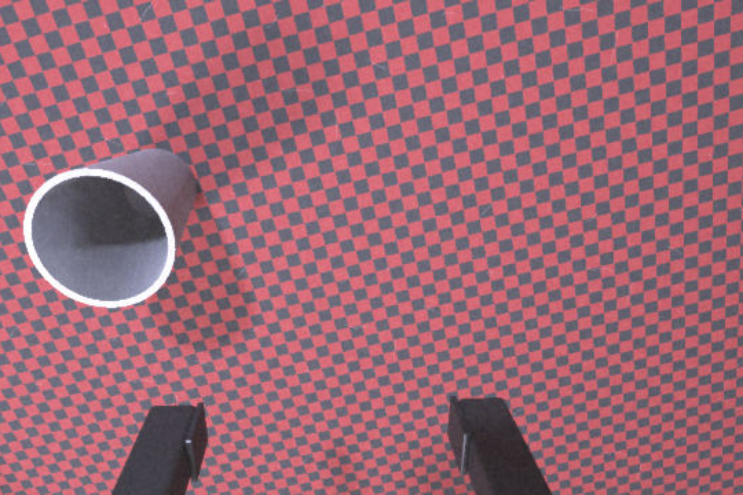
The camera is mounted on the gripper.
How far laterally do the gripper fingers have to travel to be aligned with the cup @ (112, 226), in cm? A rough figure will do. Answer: 12 centimeters left.
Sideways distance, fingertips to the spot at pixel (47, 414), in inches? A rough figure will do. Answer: 8 inches left.
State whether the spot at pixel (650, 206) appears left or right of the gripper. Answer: Right.
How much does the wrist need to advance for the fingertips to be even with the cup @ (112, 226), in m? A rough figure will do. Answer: 0.17 meters.
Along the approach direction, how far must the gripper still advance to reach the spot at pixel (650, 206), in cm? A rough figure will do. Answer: 20 centimeters.
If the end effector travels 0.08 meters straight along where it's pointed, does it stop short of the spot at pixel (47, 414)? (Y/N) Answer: Y.
